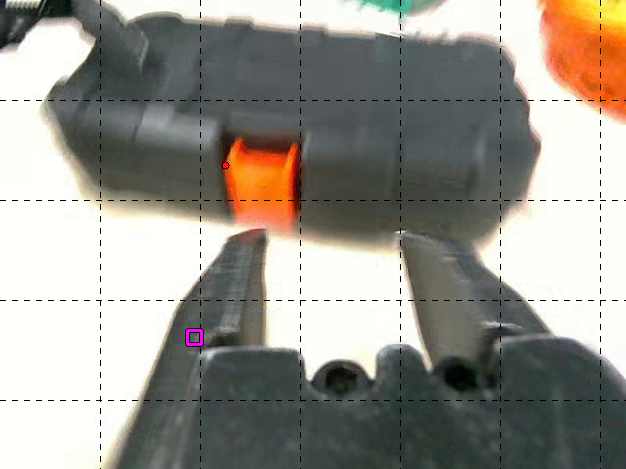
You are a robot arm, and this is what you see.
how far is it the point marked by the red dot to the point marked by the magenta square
They're about 0.101m apart.
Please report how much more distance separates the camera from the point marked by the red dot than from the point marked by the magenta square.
It's 0.090m farther away.
